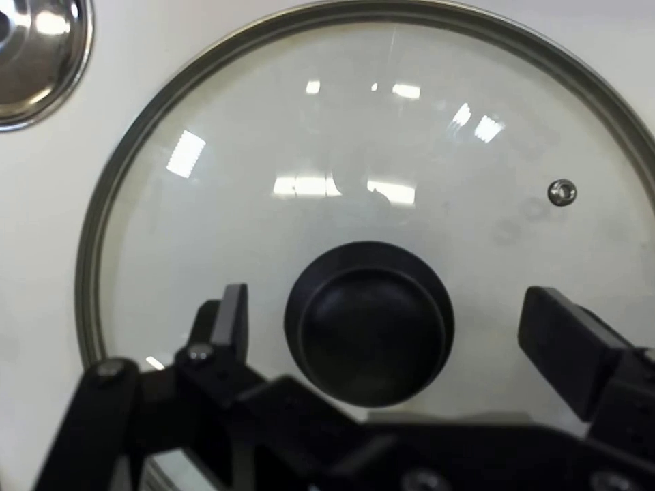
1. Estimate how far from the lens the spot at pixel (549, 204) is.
The spot at pixel (549, 204) sits about 8.3 in away.
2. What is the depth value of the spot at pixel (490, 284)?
That's 8.4 in.
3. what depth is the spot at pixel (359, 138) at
Around 8.4 in.
